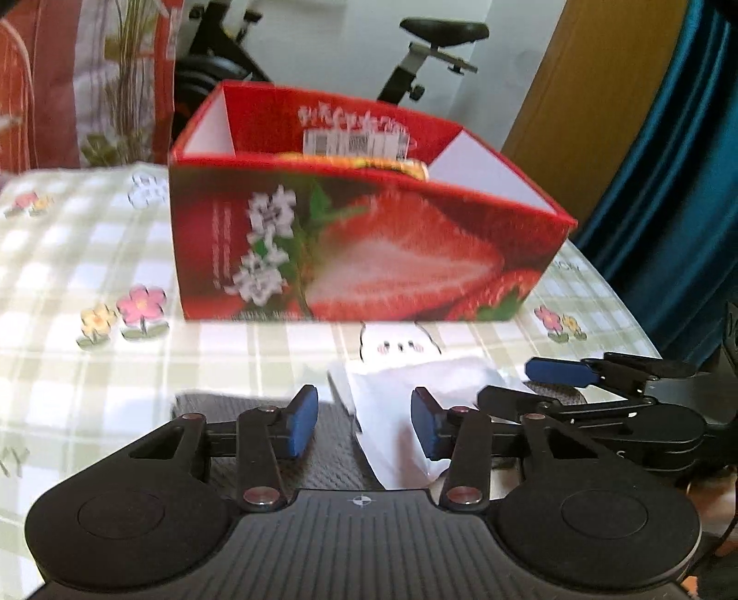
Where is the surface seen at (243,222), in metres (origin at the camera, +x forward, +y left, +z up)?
(0.188, 0.069, 0.052)

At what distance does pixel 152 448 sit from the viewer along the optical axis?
0.073m

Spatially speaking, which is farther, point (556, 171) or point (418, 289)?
point (556, 171)

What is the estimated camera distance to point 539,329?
1.139 feet

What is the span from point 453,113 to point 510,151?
548 millimetres

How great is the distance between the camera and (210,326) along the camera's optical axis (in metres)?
0.241

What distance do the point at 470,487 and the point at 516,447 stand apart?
0.033 meters

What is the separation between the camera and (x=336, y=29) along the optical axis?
0.899m

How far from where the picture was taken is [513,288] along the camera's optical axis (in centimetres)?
29.6

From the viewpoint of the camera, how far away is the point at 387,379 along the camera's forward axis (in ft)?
0.776

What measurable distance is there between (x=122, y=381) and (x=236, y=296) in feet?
0.337

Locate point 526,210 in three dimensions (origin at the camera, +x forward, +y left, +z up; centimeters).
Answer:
(22.6, -12.0, 7.4)

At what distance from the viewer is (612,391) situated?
0.190 m

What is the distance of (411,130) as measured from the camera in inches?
15.16

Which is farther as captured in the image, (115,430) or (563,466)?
(115,430)

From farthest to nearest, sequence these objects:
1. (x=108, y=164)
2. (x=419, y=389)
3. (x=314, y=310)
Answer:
(x=108, y=164) → (x=314, y=310) → (x=419, y=389)

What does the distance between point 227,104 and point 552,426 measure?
40.0 cm

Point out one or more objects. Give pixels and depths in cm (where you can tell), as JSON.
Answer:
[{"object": "white plastic pouch", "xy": [397, 416]}, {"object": "tabletop", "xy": [92, 259], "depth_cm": 24.5}]
